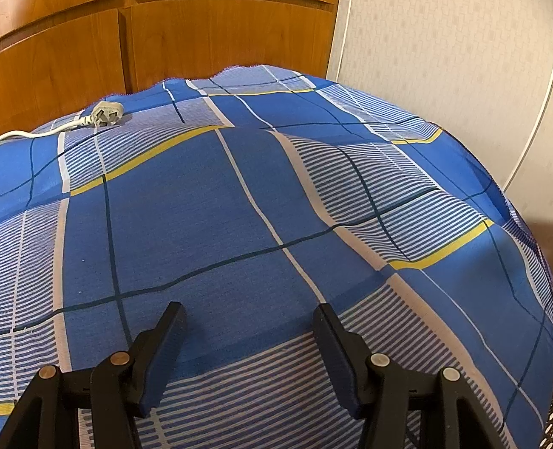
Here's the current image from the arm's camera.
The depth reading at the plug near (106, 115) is 8.8 inches.
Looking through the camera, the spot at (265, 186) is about 7.1 inches away.
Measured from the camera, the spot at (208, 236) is 5.9 inches away.
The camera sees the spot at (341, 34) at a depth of 16.7 inches.
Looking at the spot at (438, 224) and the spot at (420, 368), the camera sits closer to the spot at (420, 368).
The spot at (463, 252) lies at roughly 6.5 inches from the camera.
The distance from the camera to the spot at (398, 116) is 13.7 inches.
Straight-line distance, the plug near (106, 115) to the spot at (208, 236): 8.1 inches.
